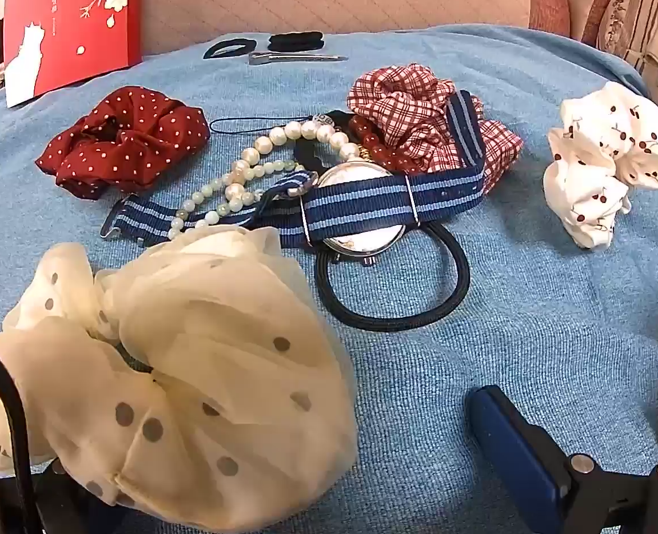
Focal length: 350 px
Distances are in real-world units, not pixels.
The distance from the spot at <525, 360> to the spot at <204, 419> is 0.111 m.
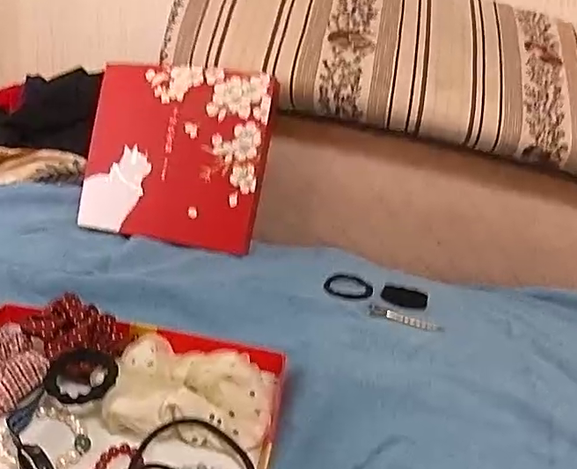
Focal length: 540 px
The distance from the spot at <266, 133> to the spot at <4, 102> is 0.665 m.
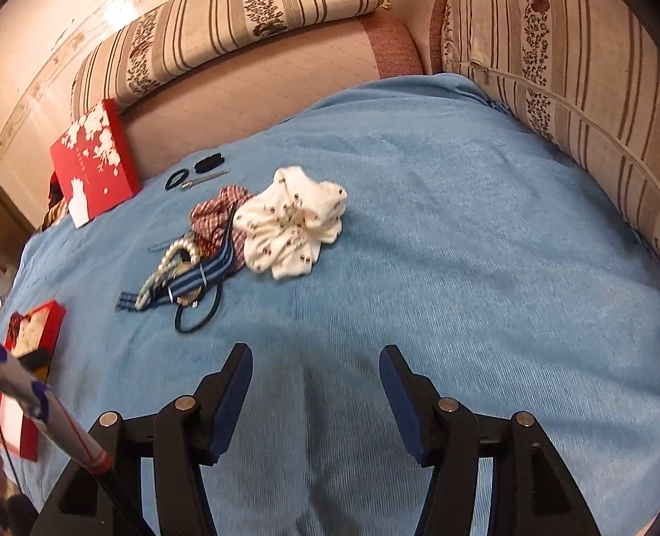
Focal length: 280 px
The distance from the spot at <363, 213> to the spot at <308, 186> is 0.076 m.
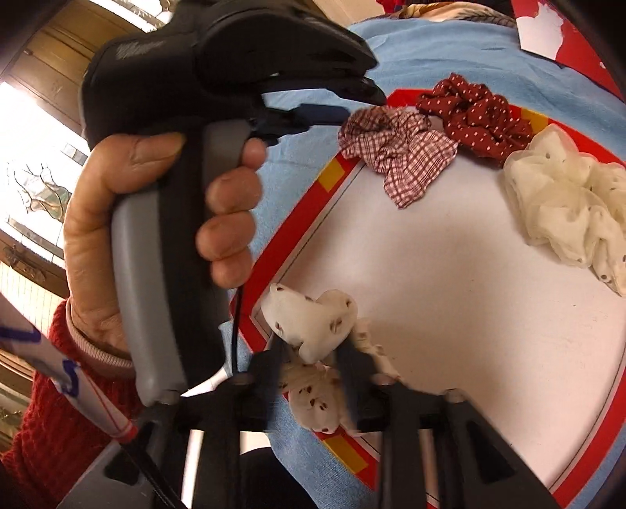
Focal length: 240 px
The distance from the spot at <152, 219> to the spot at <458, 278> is 0.145 m.
